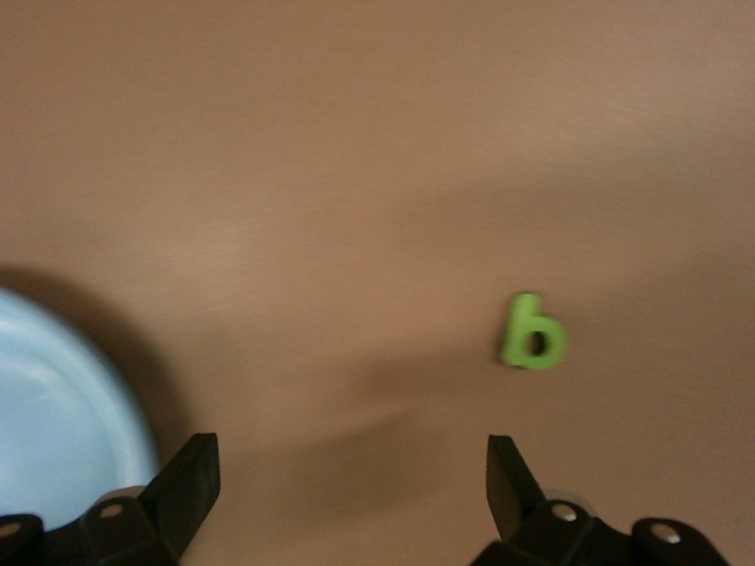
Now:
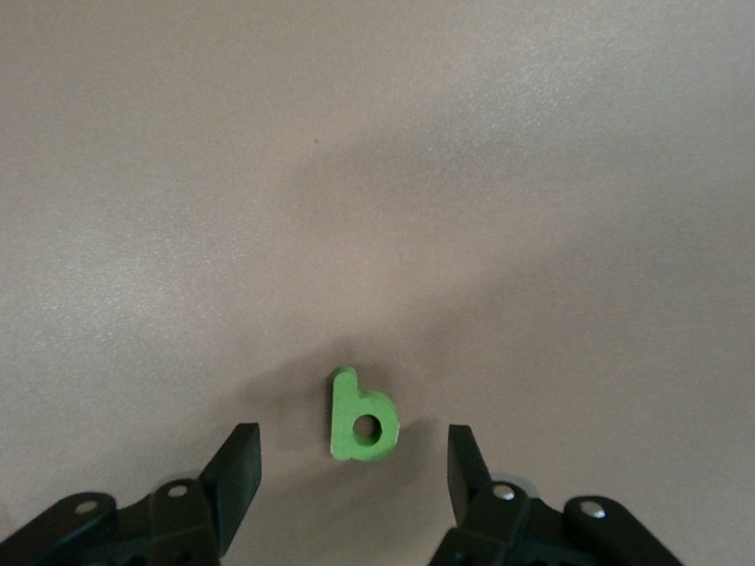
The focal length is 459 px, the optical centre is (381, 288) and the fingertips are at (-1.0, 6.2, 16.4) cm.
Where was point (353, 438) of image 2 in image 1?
[524, 348]
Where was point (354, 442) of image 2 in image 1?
[524, 352]
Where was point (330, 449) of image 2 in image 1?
[501, 355]
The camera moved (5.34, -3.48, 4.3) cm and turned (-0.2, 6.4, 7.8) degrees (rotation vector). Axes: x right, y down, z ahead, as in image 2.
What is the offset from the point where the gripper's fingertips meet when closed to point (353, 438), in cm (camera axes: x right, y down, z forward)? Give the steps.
Same point in image 1: (524, 348)
Lens distortion: small
Corrected for the turn = (524, 348) rotated by (0.2, -6.4, -7.8) degrees = (476, 329)
Shift in x = 476 - 353 = 123 px
Pixels from centre = 476 - 381 = 95 px
Depth = (focal length · move right - pixels from centre · move ahead) / shift = (459 · 5.34 - 95 · 4.3) / 123 = (2451.06 - 408.5) / 123 = 2042.56 / 123 = 16.6 cm
Right of the camera = (x - centre x) · depth / focal length = (353 - 381) · 16.6 / 459 = -1.0 cm
Down from the camera = (y - centre y) · depth / focal length = (438 - 288) · 16.6 / 459 = 5.4 cm
Offset = (right, down, depth) - fingertips = (-1.0, 5.4, 16.6) - (-1.0, 6.2, 16.4) = (0.0, -0.8, 0.2) cm
If I closed now, would that point be between the fingertips? yes
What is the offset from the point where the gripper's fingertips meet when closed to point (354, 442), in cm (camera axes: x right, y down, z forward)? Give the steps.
Same point in image 1: (524, 352)
Lens distortion: small
Corrected for the turn = (524, 352) rotated by (0.2, -6.4, -7.8) degrees = (476, 333)
Shift in x = 476 - 354 = 122 px
Pixels from centre = 476 - 381 = 95 px
Depth = (focal length · move right - pixels from centre · move ahead) / shift = (459 · 5.34 - 95 · 4.3) / 122 = (2451.06 - 408.5) / 122 = 2042.56 / 122 = 16.7 cm
Right of the camera = (x - centre x) · depth / focal length = (354 - 381) · 16.7 / 459 = -1.0 cm
Down from the camera = (y - centre y) · depth / focal length = (442 - 288) · 16.7 / 459 = 5.6 cm
Offset = (right, down, depth) - fingertips = (-1.0, 5.6, 16.7) - (-1.0, 6.2, 16.4) = (0.0, -0.6, 0.3) cm
If I closed now, would that point be between the fingertips? yes
